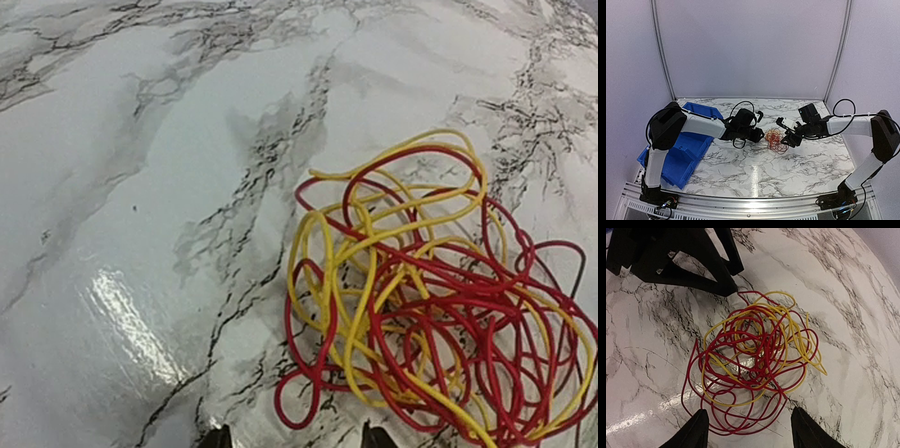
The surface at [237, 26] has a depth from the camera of twenty centimetres.
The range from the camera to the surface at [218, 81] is eighteen centimetres.
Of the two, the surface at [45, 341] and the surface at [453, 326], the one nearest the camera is the surface at [45, 341].
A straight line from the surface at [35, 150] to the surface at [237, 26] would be eleven centimetres long.
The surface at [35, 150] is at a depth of fourteen centimetres.
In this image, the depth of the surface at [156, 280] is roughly fourteen centimetres.
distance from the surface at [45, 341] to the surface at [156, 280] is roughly four centimetres
